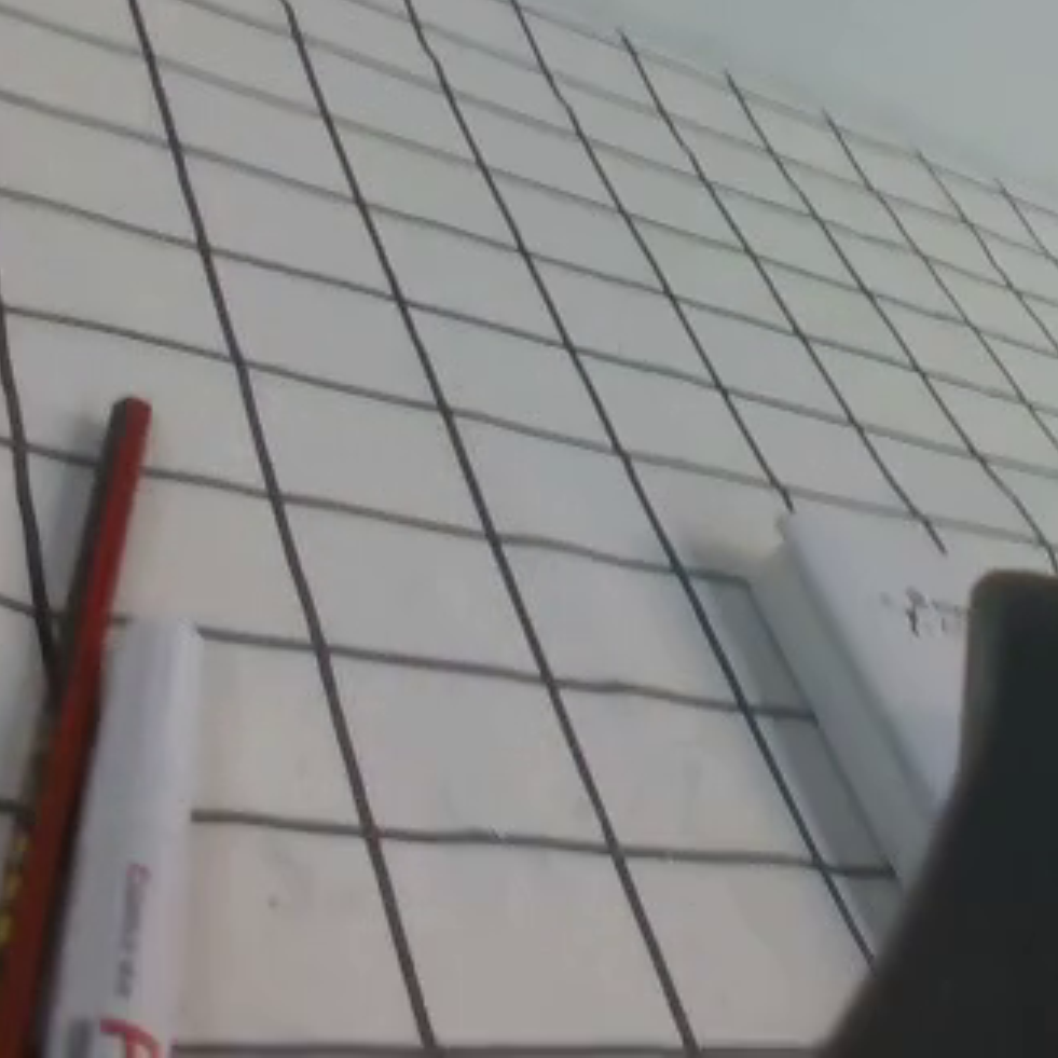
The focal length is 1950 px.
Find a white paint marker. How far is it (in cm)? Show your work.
Location: (124, 914)
Opposite edges: (79, 833), (185, 849)
Span in pixels = √((185 - 79)² + (849 - 833)²) = 107 px
Physical span ≈ 1.4 cm
Depth = focal length × physical span / span in pixels = 1950 × 1.4 / 107 = 25.5 cm
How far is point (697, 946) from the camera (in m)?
0.323
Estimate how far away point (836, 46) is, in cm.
72.3
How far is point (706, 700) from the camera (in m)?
0.381
